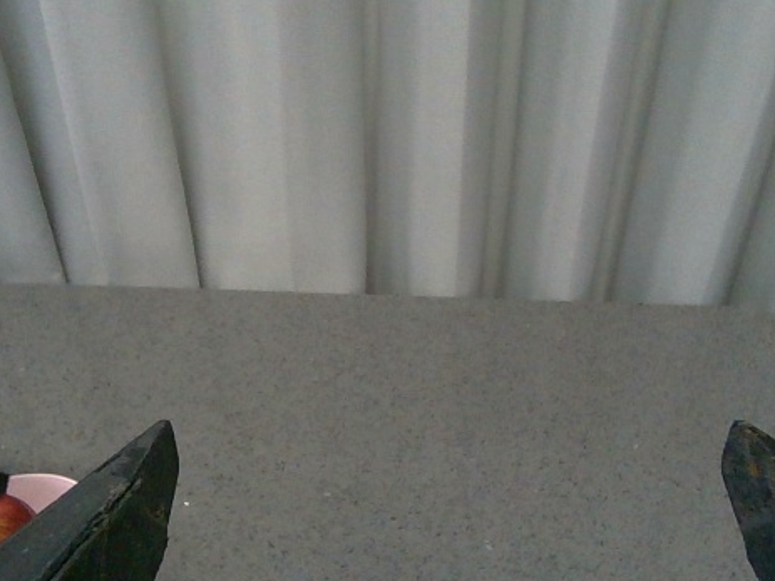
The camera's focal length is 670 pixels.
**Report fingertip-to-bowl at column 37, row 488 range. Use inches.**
16

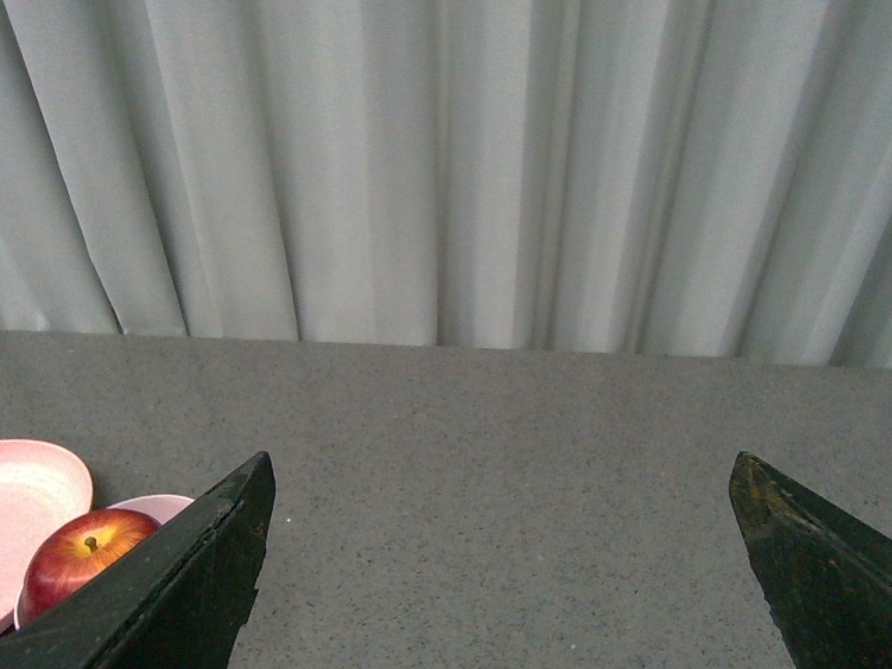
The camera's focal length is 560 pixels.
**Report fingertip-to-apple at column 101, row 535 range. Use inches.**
13

